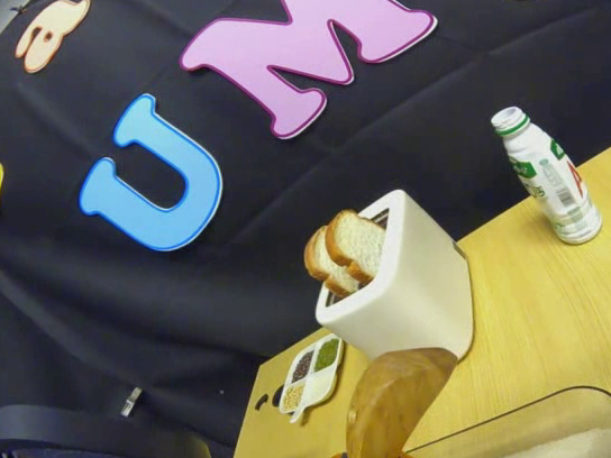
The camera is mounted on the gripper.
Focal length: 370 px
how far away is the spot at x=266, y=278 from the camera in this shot The camera is 75cm from the spot at x=266, y=278.
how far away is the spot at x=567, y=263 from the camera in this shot The camera is 35cm from the spot at x=567, y=263.
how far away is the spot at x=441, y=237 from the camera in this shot The camera is 47cm from the spot at x=441, y=237.
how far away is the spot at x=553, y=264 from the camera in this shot The camera is 37cm from the spot at x=553, y=264.
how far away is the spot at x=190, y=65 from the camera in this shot The camera is 59cm from the spot at x=190, y=65.
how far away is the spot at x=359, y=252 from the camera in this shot The camera is 39cm from the spot at x=359, y=252.
